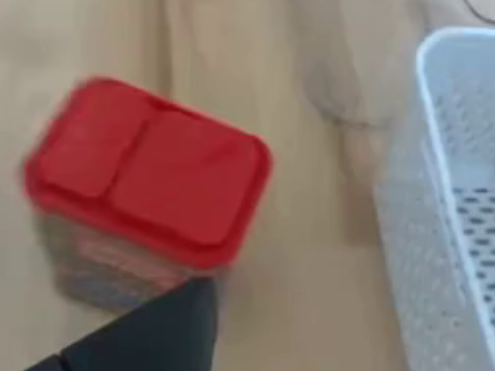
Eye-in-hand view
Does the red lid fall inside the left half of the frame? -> yes
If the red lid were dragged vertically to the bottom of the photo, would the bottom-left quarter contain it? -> yes
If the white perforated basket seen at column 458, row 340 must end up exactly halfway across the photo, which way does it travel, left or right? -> left
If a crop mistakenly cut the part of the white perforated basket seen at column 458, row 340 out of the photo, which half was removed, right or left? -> right
